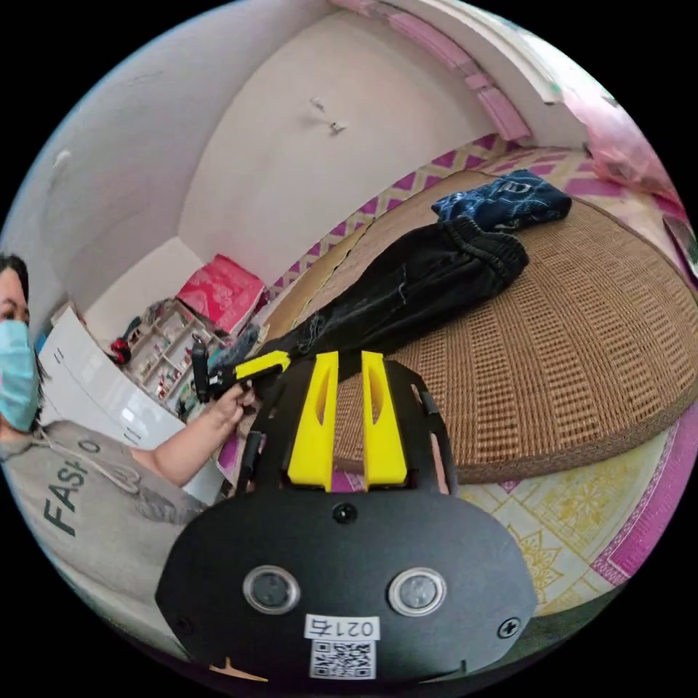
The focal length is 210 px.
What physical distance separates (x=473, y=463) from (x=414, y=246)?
0.543 metres

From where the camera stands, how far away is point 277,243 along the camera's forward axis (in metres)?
2.754

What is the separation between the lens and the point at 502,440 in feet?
0.567

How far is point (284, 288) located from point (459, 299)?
3473mm

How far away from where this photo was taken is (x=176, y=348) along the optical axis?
2.756 meters

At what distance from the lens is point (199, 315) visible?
2851 mm

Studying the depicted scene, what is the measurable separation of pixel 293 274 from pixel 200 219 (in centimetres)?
209.9

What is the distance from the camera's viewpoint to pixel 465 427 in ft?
0.694

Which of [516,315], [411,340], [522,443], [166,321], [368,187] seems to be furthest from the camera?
[166,321]

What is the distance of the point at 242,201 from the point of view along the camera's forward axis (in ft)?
7.405

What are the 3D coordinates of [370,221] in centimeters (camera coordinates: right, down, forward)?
(23.4, -164.1, 214.9)

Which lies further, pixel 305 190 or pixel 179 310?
pixel 179 310

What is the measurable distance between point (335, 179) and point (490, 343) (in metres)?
2.675

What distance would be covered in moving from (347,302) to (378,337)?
333 mm

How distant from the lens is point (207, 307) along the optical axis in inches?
112.00

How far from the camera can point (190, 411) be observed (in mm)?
2419

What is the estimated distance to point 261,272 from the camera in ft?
10.576

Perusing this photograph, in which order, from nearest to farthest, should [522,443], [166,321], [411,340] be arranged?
[522,443], [411,340], [166,321]

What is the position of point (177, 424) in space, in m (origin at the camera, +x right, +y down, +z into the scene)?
(-2.258, 0.853, 2.034)

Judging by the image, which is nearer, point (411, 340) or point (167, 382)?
point (411, 340)

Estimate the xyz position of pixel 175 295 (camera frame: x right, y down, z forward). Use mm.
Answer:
(-3136, -1136, 2800)

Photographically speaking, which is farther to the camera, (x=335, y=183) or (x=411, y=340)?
(x=335, y=183)

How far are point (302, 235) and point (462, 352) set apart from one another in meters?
2.982
